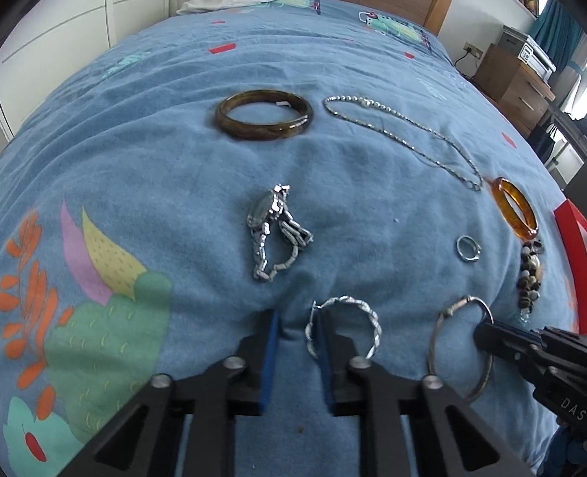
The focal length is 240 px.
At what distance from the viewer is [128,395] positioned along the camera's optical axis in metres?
0.072

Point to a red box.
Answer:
(584,272)

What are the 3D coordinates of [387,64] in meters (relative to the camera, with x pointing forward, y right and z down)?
(0.332, 0.167, -0.320)

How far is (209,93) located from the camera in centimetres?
17.9

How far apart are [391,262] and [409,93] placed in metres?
0.264

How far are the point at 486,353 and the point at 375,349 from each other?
0.085 meters

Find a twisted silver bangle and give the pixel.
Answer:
[364, 316]

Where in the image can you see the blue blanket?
(380,225)

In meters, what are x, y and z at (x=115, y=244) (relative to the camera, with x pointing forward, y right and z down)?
(0.106, -0.097, 0.001)

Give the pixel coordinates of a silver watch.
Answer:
[273,233]

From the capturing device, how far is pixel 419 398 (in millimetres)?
58

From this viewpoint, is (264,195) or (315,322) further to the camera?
(264,195)

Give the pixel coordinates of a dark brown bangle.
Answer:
[262,132]

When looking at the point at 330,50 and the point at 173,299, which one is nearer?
the point at 173,299

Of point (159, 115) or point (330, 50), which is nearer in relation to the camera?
point (159, 115)

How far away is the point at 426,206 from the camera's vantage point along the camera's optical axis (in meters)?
0.145

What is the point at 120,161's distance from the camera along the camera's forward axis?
13.0 centimetres

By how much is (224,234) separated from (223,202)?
0.78 inches

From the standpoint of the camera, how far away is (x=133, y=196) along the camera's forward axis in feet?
0.393

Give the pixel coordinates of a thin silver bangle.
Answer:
(433, 340)

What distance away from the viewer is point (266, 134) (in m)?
0.153

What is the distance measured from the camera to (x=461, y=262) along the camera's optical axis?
129 millimetres

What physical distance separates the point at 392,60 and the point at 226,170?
1.574 ft
